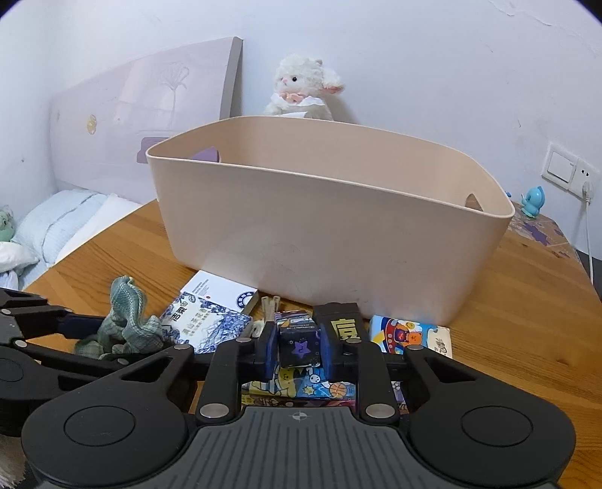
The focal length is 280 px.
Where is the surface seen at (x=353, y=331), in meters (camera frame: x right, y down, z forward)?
(0.034, 0.042, 0.168)

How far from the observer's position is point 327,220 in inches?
6.36

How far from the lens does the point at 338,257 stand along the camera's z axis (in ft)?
0.582

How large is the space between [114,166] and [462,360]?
118.1 cm

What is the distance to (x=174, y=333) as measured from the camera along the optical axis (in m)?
0.175

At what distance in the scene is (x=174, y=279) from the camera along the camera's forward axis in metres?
0.249

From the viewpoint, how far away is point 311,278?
7.76 inches

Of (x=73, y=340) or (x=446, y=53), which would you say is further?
(x=446, y=53)

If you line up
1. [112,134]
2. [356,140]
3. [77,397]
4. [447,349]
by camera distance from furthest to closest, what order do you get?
[112,134] > [356,140] > [447,349] > [77,397]

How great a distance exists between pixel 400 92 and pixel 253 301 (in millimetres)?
543

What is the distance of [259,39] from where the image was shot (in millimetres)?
533

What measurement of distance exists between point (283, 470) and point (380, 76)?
65.5 cm

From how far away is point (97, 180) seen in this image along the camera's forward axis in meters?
0.976

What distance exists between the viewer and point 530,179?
44.8cm

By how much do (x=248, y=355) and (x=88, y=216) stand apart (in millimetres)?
1149

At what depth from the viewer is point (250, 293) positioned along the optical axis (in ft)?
0.725

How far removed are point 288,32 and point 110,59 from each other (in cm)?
81.3

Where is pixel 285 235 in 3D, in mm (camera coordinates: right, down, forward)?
(-8, -18, 179)

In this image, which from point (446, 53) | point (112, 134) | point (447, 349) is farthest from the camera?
point (112, 134)

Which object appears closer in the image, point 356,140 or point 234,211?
point 234,211

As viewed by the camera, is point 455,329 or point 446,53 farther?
point 446,53

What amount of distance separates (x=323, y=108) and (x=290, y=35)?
245mm

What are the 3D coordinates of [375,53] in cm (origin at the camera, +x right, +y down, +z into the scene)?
(16.5, -45.1, 46.2)
